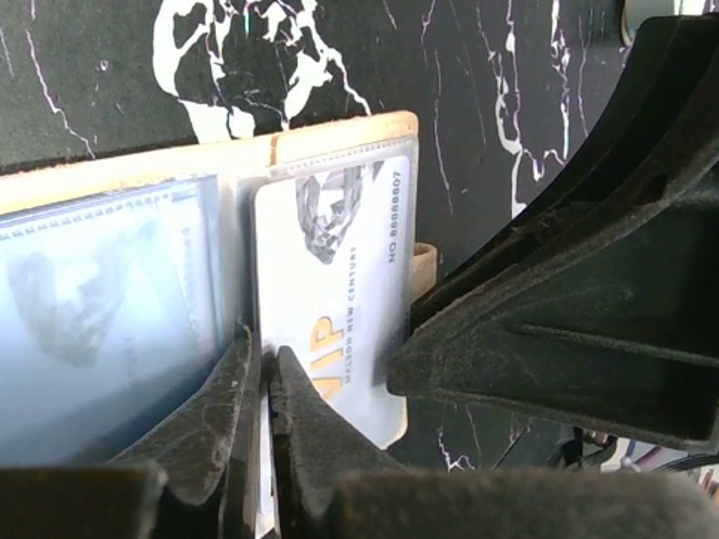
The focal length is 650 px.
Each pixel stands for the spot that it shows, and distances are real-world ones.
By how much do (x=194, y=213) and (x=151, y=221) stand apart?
1.1cm

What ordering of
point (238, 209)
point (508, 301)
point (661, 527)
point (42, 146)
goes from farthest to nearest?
point (508, 301)
point (238, 209)
point (42, 146)
point (661, 527)

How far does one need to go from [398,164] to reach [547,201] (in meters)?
0.05

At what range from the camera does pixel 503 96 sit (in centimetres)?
24.2

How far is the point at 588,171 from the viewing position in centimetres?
18.2

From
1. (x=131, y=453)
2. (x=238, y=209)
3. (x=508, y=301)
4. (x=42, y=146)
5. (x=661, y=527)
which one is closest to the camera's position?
(x=661, y=527)

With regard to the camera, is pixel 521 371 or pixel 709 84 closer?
pixel 709 84

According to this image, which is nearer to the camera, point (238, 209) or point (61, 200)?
point (61, 200)

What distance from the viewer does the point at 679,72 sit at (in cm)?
17.0

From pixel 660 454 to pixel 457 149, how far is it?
32.4cm

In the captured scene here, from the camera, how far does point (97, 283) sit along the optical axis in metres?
0.11

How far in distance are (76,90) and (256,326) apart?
6.3cm

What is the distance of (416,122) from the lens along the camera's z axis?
0.20 m

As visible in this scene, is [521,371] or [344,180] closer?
[344,180]

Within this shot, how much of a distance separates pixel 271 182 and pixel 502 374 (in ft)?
0.27

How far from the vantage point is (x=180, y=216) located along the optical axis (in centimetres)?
12.6

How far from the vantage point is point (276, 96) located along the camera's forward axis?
5.86 inches

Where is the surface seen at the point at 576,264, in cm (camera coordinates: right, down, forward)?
(5.3, -0.1, 16.6)

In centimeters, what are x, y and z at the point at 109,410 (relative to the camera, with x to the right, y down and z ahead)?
(-4.8, 2.7, 11.7)

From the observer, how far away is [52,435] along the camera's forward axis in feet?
0.35

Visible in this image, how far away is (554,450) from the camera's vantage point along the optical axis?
14.22 inches

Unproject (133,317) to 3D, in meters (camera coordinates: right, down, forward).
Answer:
(-0.043, 0.009, 0.119)

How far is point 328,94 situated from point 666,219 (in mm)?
86
